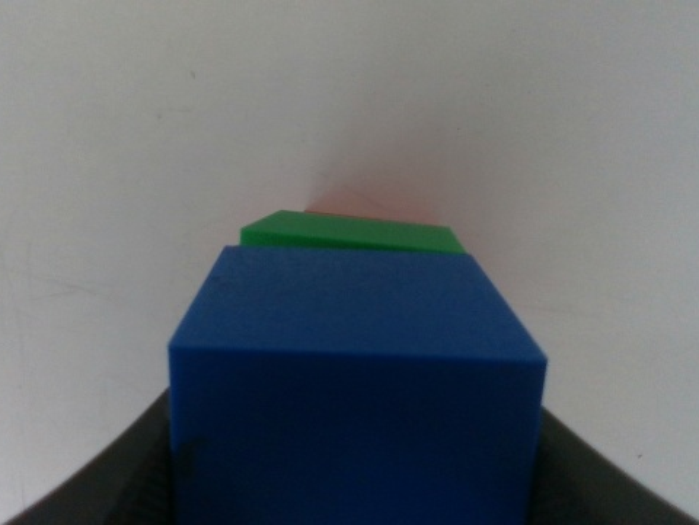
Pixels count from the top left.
Between the green cube at (348, 231) and the blue cube at (348, 381), what's closest to the camera? Reply in plain English.
The blue cube is nearer.
How far is the spot at (382, 187) from where the picture was taken? Reply in plain English.
It's about 23.7 cm away.
Please determine how far apart the green cube at (348, 231) and the blue cube at (348, 381) are. Reply in plain English.
Close to 12.4 cm.
depth from camera for the spot at (552, 347)
Reply in plain English.
That's 24.3 cm.
quick q: the spot at (587, 271) under 10 cm from the cam?
No
Estimate the camera's range to the spot at (114, 219). Reply in plain English.
I'd estimate 24.2 cm.
Could you estimate how far the spot at (520, 197) is from the camera? Reply in plain English.
Roughly 23.6 cm.
